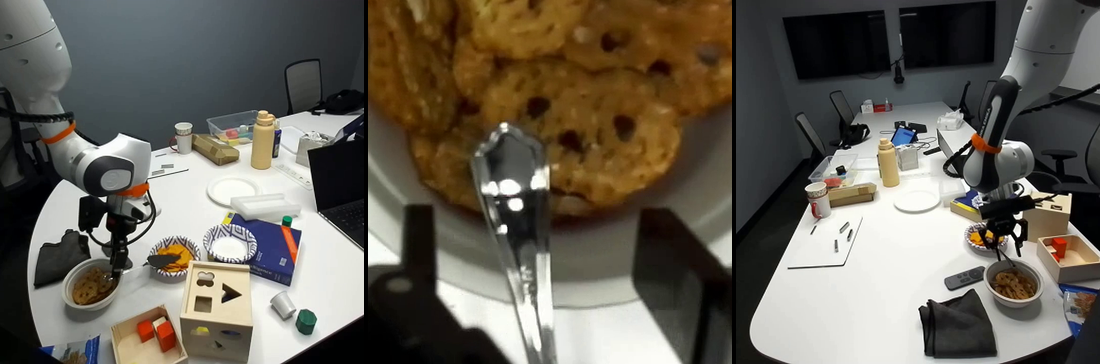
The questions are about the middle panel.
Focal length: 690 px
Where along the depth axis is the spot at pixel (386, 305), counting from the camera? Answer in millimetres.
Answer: It's roughly 116 mm from the lens.
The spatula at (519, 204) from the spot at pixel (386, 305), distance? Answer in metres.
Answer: Just about 0.077 m.
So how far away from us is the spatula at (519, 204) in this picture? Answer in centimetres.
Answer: The camera is 18.9 cm from the spatula at (519, 204).
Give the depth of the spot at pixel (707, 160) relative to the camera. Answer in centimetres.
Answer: Somewhere near 21.0 cm.
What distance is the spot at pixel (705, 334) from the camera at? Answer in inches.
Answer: About 5.6 in from the camera.
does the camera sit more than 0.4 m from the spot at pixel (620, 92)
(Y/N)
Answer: N.
